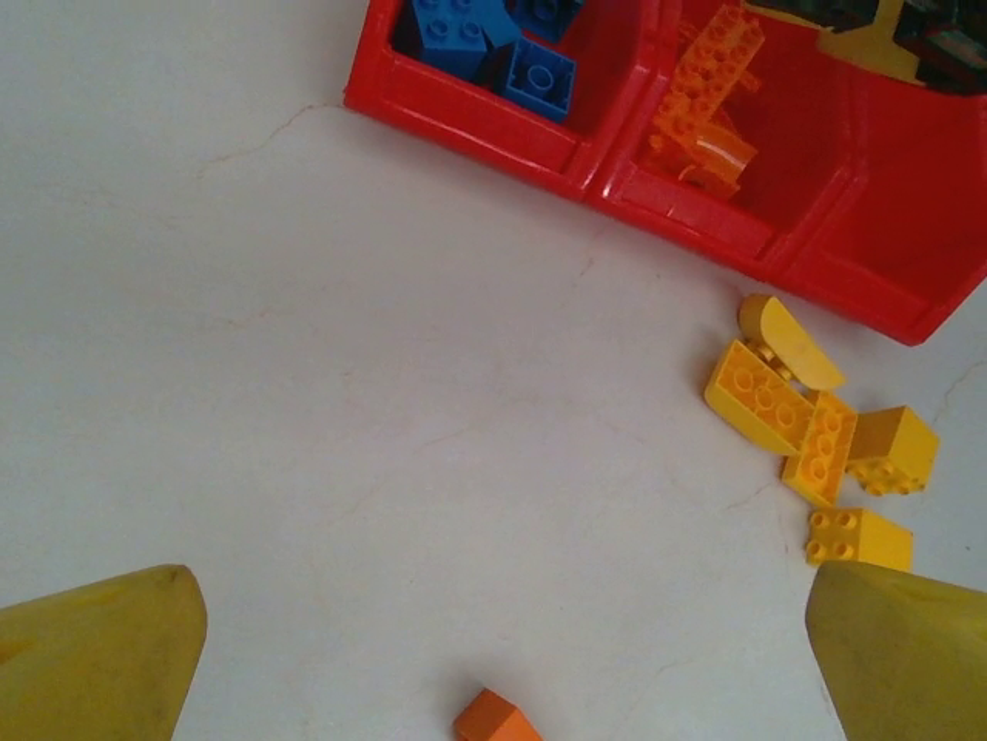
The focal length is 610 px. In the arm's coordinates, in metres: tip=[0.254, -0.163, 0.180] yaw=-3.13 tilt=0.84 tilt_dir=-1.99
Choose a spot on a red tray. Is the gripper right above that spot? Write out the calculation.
Red tray: at (478, 131)
Going straight down, the gripper lands at: (330, 572)
Gap right in the image ≈ 0.047 m
Gap up in the image ≈ 0.189 m
Image right, in the arm's axes = (cos(yaw), sin(yaw)) = (cos(-3.13), sin(-3.13)) = (-1.000, -0.012)
Image up, in the arm's axes = (-sin(yaw), cos(yaw)) = (0.012, -1.000)
Move = gap right × image right + gap up × image up = 0.047 × (-1.000, -0.012) + 0.189 × (0.012, -1.000) = (-0.045, -0.190) m
Goal = tip + move = (0.254, -0.163) + (-0.045, -0.190) = (0.209, -0.353) m
Distance to move = √((-0.045)² + (-0.190)²) = 0.195 m
Lined up (within 0.02 m)? 0.195 ≥ 0.02, so no
